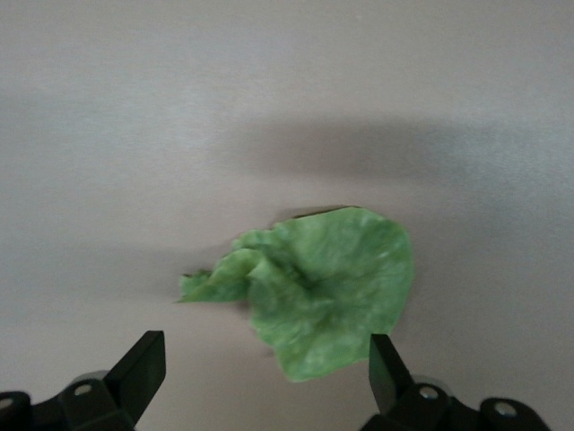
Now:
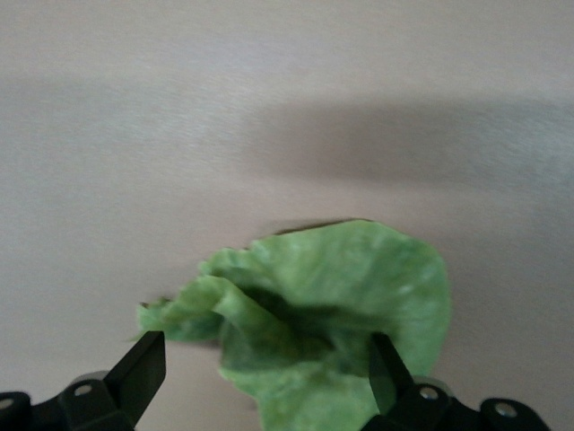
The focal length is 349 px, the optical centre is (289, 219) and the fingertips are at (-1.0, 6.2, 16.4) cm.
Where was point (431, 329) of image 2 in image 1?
[402, 282]
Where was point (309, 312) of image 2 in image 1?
[317, 273]
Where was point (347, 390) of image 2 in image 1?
[345, 329]
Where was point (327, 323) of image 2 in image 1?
[329, 282]
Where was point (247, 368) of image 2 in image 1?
[271, 318]
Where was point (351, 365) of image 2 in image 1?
[346, 312]
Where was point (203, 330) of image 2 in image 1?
[234, 293]
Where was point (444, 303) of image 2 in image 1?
[409, 264]
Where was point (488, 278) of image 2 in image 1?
[438, 245]
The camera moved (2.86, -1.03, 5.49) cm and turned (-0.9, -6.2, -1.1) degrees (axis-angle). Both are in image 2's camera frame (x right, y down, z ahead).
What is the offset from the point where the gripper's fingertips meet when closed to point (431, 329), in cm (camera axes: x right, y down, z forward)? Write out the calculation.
Match in image 1: (402, 282)
Lens distortion: small
Without the rotation = (402, 282) rotated by (0.9, 6.2, 1.1) degrees = (444, 281)
Shift in y = 281 - 329 = -48 px
Pixels from centre = 281 - 219 = 62 px
Depth = (focal length * move down - pixels from centre * move ahead) / shift = (349 * (-1.03) - 62 * 5.49) / (-48) = (-359.47 - 340.38) / (-48) = -699.85 / (-48) = 14.6 cm
Right of the camera = (x - centre x) * depth / focal length = (431 - 289) * 14.6 / 349 = 5.9 cm
Down from the camera = (y - centre y) * depth / focal length = (329 - 219) * 14.6 / 349 = 4.6 cm
From the fingertips = (right, down, depth) - fingertips = (5.9, 4.6, 14.6) - (-1.0, 6.2, 16.4) = (6.9, -1.6, -1.8) cm
Between the fingers? no
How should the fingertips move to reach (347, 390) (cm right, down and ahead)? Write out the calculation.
Match in image 1: (345, 329)
Lens distortion: small
Without the rotation = (345, 329) rotated by (0.9, 6.2, 1.1) degrees = (382, 327)
Shift in y = 327 - 390 = -63 px
Pixels from centre = 327 - 219 = 108 px
Depth = (focal length * move down - pixels from centre * move ahead) / shift = (349 * (-1.03) - 108 * 5.49) / (-63) = (-359.47 - 592.92) / (-63) = -952.39 / (-63) = 15.1 cm
Right of the camera = (x - centre x) * depth / focal length = (347 - 289) * 15.1 / 349 = 2.5 cm
Down from the camera = (y - centre y) * depth / focal length = (390 - 219) * 15.1 / 349 = 7.4 cm
From the fingertips = (right, down, depth) - fingertips = (2.5, 7.4, 15.1) - (-1.0, 6.2, 16.4) = (3.5, 1.2, -1.3) cm
Between the fingers? maybe
